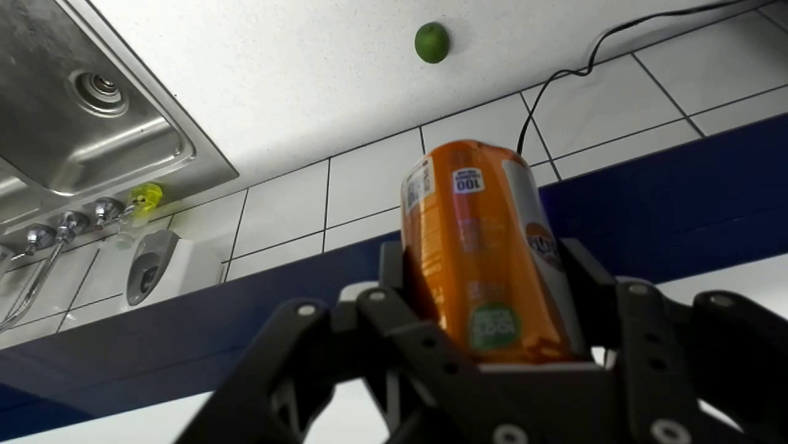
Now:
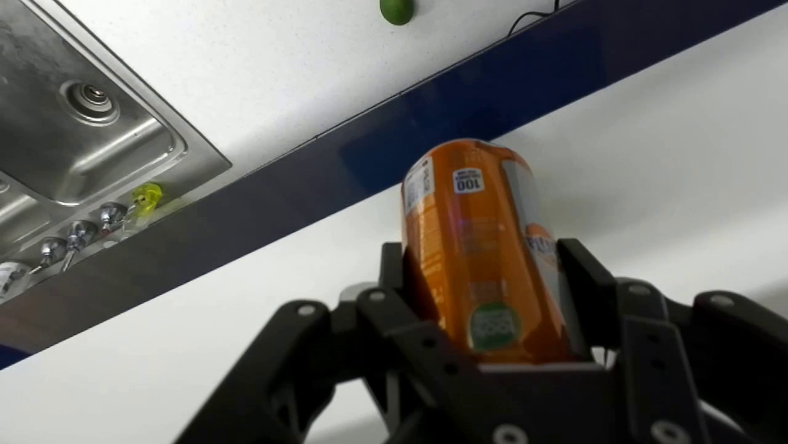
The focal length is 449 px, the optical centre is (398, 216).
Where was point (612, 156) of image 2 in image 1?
hidden
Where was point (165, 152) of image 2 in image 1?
[171, 154]
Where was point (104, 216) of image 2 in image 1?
[99, 210]
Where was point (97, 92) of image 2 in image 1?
[107, 83]
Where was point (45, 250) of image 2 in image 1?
[31, 237]
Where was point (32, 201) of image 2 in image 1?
[22, 184]
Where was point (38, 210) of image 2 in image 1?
[28, 195]
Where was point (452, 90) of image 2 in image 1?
hidden
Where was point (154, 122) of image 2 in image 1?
[163, 121]
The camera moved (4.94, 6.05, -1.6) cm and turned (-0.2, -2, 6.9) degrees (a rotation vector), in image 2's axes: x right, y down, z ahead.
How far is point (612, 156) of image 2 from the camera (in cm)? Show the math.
In image 1: hidden, so can't triangulate
Depth by eye ~ 21.5 cm
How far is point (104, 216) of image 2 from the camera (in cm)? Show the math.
In image 1: (99, 210)
Lens distortion: small
Without the rotation = (99, 210) rotated by (0.2, 2, -6.9) degrees = (122, 243)
Shift in y = 243 - 216 = 27 px
Pixels from centre = 243 - 216 = 27 px
Depth = (focal length * move down - pixels from centre * move ahead) / shift = (449 * 6.05 - 27 * (-1.6)) / 27 = (2716.45 - (-43.2)) / 27 = 2759.65 / 27 = 102.2 cm
